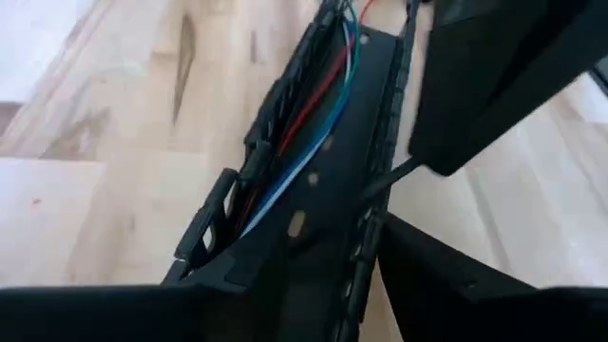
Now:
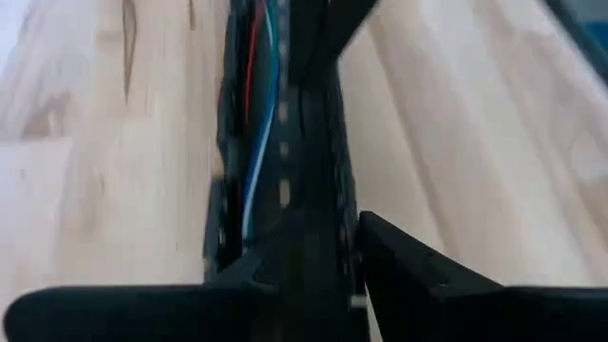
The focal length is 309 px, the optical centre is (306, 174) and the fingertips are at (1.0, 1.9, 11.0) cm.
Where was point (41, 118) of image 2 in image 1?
[72, 136]
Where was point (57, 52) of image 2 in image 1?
[106, 63]
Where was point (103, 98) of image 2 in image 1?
[146, 123]
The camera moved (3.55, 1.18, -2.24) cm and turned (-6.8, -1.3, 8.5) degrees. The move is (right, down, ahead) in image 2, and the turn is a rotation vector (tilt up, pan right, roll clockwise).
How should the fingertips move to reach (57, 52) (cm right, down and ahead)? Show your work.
In image 1: (106, 63)
Lens distortion: small
With the camera's turn undone = (106, 63) rotated by (6.8, 1.3, -8.5) degrees = (90, 54)
Disparity in x = 90 - 57 = 33 px
Pixels from centre = 90 - 306 = -216 px
Depth = (focal length * move right - pixels from centre * move ahead) / disparity = (309 * 3.55 - (-216) * (-2.24)) / 33 = (1096.95 - 483.84) / 33 = 613.11 / 33 = 18.6 cm
Right of the camera ≈ -15.2 cm
Down from the camera ≈ -7.5 cm
Offset = (right, down, depth) - fingertips = (-15.2, -7.5, 18.6) - (1.0, 1.9, 11.0) = (-16.2, -9.4, 7.6) cm
If I closed now, would that point be between the fingertips? no
